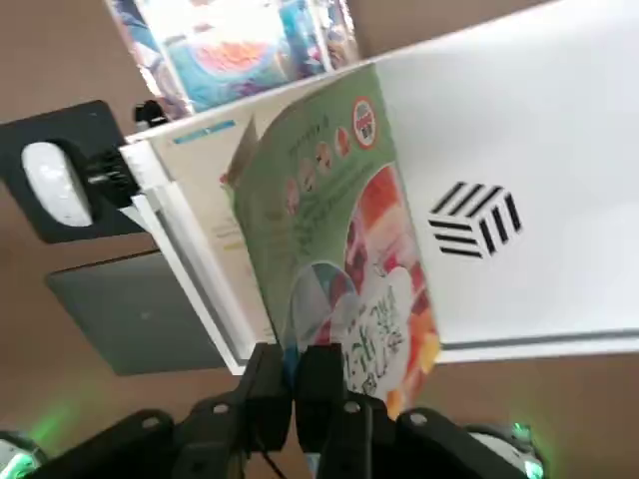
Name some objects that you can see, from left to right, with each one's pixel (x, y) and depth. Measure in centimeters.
white computer mouse: [49, 171]; 45.4 cm
black mouse pad: [84, 131]; 44.3 cm
gray laptop: [134, 311]; 56.9 cm

